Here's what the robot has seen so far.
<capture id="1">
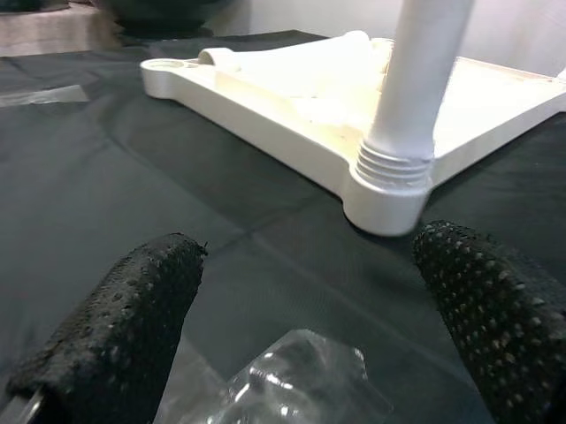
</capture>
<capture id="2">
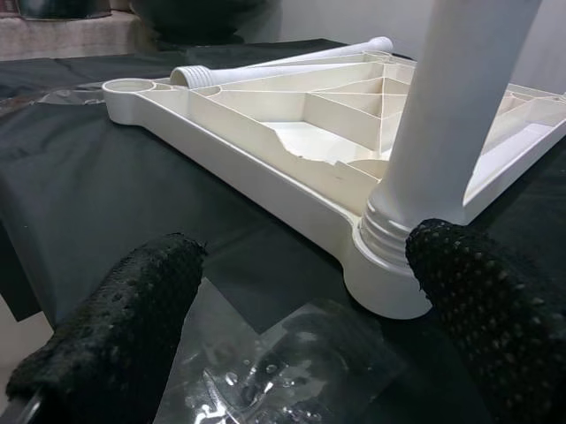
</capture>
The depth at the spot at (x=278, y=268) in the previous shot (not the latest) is 7.8 inches.
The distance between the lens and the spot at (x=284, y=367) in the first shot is 5.8 inches.
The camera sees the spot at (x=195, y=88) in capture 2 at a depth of 12.6 inches.
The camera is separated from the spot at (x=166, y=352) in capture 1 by 3.0 inches.
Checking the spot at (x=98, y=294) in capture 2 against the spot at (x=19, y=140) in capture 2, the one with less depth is the spot at (x=98, y=294) in capture 2.
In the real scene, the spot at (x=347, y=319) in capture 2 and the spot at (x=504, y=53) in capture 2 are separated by 4.8 inches, point to point.
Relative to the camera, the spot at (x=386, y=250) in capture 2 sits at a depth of 6.1 inches.
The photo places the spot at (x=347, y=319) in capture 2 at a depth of 6.6 inches.
